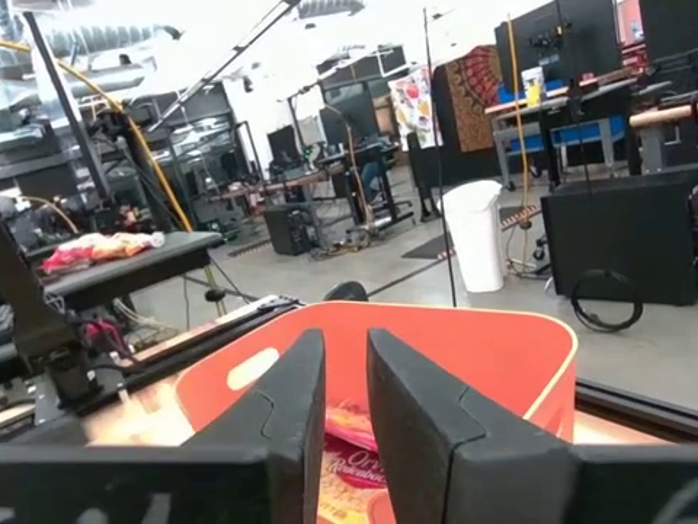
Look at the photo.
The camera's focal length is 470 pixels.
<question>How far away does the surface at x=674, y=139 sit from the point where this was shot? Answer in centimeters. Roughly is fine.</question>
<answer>246 cm</answer>
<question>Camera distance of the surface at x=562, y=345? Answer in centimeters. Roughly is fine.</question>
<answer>31 cm</answer>
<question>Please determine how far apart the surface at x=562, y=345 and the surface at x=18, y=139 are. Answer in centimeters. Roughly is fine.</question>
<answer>546 cm</answer>
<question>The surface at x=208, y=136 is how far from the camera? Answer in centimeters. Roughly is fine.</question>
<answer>518 cm</answer>
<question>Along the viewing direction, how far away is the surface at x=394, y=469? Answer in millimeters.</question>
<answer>85 mm</answer>
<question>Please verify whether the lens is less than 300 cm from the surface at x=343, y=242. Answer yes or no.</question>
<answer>no</answer>
